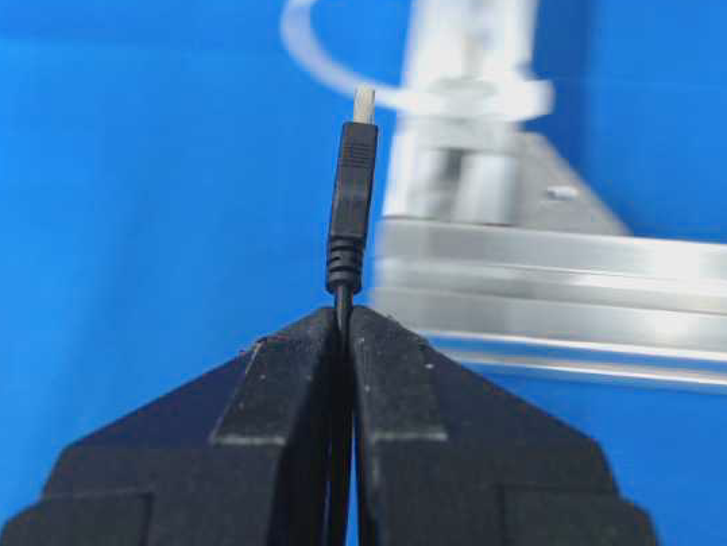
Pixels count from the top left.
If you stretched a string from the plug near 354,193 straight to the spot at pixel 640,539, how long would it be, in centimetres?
My estimate is 10.6 centimetres.
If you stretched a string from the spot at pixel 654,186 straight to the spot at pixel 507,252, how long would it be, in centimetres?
My estimate is 6.2 centimetres.
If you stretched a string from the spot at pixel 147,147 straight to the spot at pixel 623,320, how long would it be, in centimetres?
My estimate is 14.9 centimetres.
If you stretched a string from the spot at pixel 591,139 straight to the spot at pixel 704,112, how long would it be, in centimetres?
My estimate is 3.5 centimetres.
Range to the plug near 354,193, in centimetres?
Its depth is about 16.4 centimetres.
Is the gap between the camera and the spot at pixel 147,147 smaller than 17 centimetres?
No
